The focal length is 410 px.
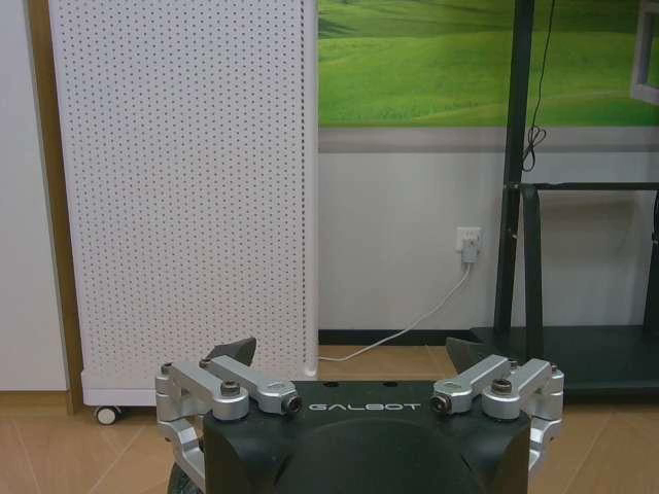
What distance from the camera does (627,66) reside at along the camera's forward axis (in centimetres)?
131.6

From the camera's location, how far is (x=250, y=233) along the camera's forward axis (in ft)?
2.94

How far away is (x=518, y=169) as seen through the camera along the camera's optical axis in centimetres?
123.4

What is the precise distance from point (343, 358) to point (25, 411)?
88.8 centimetres

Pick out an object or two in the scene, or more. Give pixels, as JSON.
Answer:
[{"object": "white cord", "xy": [413, 323]}]

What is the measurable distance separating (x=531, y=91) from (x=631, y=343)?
2.858 feet

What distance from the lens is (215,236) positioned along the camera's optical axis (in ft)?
2.94

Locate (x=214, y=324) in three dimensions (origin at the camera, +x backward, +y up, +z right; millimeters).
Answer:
(-928, -167, -269)

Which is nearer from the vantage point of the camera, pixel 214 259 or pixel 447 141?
pixel 214 259

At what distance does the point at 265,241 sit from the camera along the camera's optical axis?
0.90 meters

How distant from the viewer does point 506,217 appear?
126.2 centimetres

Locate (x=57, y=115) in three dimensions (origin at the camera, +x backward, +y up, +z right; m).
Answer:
(-0.919, 0.314, -0.631)

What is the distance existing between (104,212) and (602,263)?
156.3cm

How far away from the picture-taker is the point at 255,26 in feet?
2.71

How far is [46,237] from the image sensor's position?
36.22 inches

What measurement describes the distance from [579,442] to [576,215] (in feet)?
2.59

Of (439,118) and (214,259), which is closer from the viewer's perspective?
(214,259)

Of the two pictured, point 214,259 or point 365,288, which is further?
point 365,288
